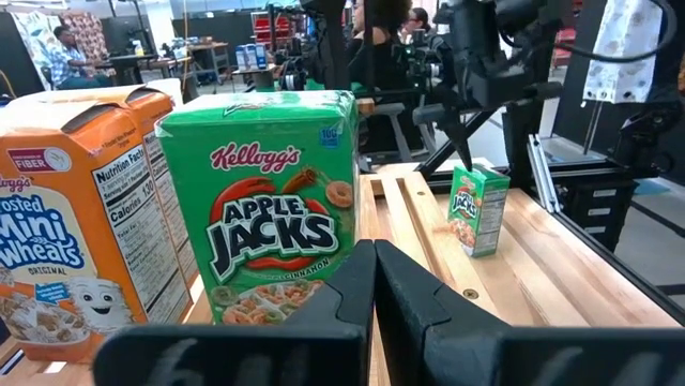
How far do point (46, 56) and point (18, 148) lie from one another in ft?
17.97

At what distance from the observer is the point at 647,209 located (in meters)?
2.21

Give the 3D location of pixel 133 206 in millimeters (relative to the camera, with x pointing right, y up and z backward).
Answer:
(-94, -5, -153)

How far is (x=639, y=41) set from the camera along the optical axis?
257.6 centimetres

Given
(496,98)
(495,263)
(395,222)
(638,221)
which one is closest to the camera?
(395,222)

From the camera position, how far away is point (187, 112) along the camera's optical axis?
0.13 meters

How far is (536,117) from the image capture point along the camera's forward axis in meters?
0.64

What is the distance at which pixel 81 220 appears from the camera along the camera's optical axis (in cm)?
13.9

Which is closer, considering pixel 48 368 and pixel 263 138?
pixel 263 138

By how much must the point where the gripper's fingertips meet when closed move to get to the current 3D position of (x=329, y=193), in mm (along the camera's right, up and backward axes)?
(-16, 20, -29)

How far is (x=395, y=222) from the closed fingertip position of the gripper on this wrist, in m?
0.18

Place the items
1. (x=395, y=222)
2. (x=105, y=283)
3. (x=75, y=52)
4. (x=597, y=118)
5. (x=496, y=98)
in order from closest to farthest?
(x=105, y=283) < (x=395, y=222) < (x=496, y=98) < (x=597, y=118) < (x=75, y=52)

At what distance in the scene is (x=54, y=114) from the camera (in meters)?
0.14

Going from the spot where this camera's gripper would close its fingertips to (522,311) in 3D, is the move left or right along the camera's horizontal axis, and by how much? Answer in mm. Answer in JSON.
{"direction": "right", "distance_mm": 202}

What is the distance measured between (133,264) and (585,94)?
3656 millimetres

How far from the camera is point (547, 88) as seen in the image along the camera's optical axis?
1.454ft

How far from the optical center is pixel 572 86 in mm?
3235

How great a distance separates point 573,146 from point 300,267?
3.70 m

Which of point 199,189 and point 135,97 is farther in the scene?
point 135,97

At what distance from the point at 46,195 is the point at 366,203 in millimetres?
233

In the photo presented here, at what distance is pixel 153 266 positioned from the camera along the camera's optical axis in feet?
0.55

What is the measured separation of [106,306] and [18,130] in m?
0.08

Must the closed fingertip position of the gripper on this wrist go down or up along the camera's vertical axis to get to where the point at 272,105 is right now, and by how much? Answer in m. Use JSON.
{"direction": "up", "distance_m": 0.054}

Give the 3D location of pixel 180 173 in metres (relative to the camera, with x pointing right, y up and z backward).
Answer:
(-0.065, 0.009, -0.138)

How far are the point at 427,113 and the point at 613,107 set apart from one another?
10.229 ft

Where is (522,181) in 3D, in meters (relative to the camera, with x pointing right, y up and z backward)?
(0.356, 0.028, -0.690)

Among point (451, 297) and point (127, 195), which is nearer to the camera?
point (451, 297)
